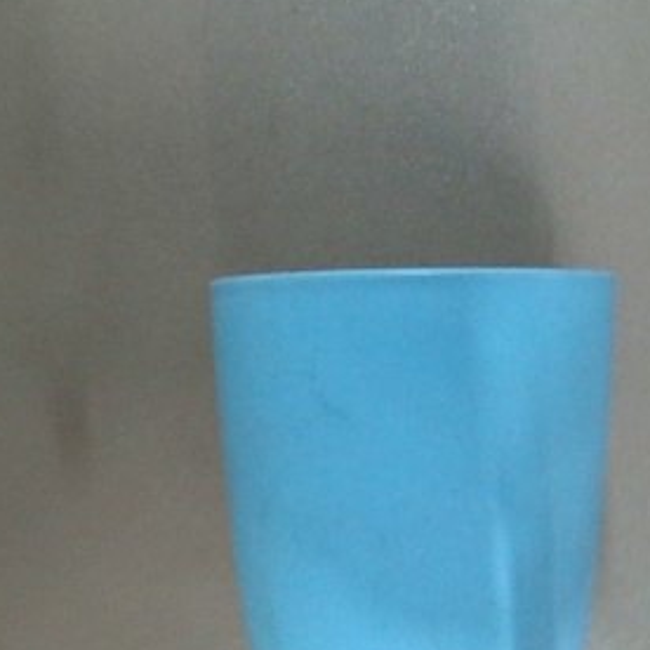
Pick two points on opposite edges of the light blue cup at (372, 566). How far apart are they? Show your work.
True span: about 7.0 cm
Edges: (239, 566), (592, 566)
Apparent span = 592 - 239 = 353 px
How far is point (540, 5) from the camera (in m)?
0.211
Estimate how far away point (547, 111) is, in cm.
20.9
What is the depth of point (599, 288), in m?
0.179
